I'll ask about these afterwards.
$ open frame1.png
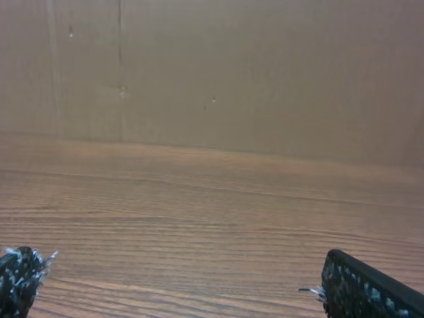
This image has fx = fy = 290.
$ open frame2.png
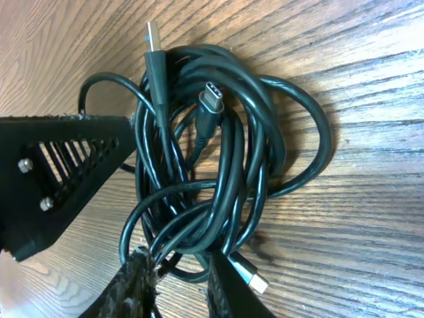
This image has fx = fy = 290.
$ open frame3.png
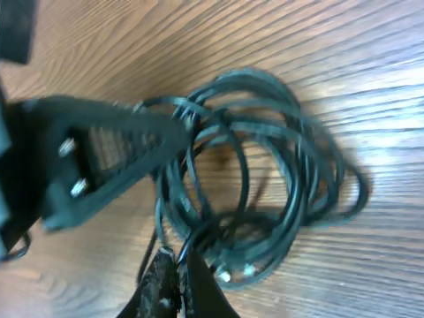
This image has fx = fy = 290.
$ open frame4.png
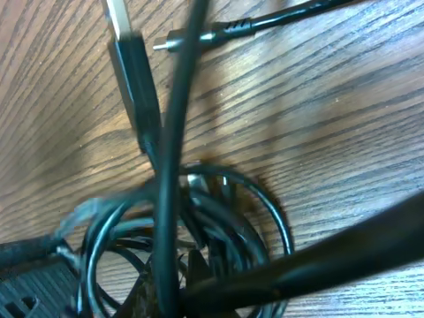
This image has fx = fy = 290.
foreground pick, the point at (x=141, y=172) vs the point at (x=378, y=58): The point at (x=378, y=58)
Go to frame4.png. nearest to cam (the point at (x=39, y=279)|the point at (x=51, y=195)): The point at (x=39, y=279)
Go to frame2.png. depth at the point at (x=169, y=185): 0.151 m
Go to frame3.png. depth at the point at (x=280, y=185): 0.190 m
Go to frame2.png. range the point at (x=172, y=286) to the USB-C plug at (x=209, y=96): 0.137 m
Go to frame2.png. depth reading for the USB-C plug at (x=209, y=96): 0.119 m
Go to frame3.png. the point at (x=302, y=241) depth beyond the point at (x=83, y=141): 0.040 m
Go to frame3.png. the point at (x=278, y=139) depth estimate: 0.176 m
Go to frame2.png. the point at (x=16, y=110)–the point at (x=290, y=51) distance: 0.405 m
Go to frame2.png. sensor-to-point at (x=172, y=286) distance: 0.193 m
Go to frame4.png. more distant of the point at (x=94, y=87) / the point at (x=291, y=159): The point at (x=94, y=87)
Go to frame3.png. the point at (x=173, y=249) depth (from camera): 0.235 m
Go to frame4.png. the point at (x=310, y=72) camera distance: 0.114 m
